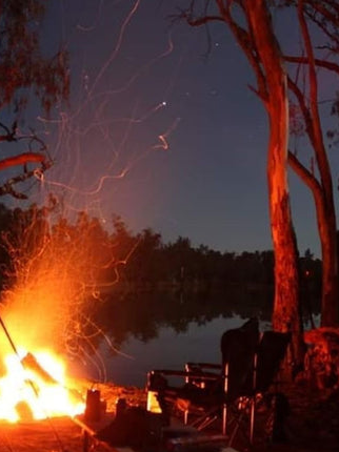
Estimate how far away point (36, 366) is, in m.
7.30
